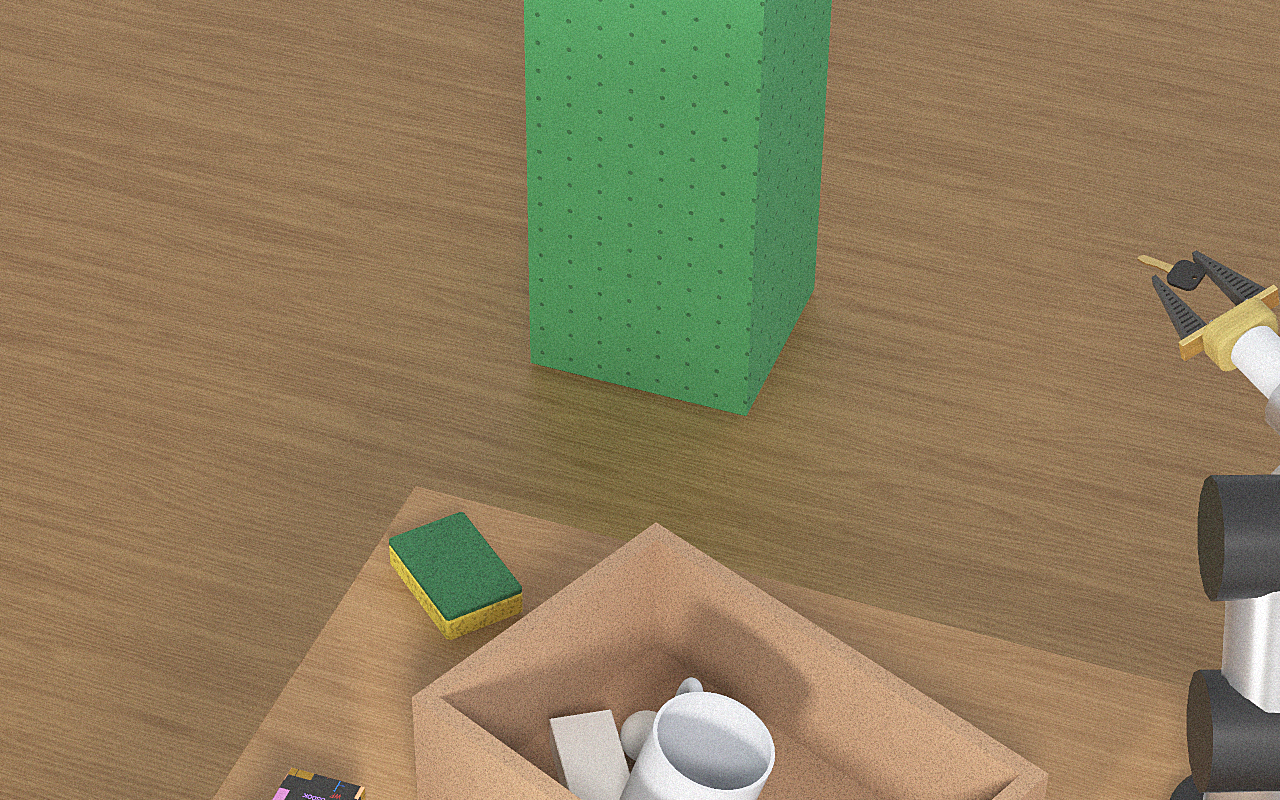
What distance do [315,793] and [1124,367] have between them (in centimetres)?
188.3

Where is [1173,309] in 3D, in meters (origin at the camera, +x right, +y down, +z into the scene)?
(0.430, -0.073, 2.367)

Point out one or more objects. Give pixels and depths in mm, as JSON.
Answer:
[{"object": "mug", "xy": [702, 750], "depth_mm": 2175}]

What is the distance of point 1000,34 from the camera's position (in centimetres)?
433.8

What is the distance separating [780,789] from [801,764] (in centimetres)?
3.1

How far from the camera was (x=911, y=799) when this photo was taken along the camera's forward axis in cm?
218.8

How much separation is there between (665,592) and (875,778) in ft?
0.728

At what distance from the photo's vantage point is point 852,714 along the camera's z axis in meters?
2.189

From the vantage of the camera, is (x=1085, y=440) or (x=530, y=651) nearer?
(x=530, y=651)

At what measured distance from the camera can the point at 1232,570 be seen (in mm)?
2021

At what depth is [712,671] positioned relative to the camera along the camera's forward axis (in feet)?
7.530

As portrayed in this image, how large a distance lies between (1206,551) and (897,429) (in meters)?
1.583

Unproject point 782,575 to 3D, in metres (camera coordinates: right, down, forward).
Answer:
(0.167, 0.206, 3.449)

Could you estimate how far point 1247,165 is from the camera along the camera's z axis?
4.090 m

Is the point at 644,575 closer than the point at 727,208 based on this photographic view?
Yes

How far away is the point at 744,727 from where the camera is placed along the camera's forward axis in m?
2.142

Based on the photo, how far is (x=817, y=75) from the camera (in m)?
3.594

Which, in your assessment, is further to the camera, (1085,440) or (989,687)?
(1085,440)
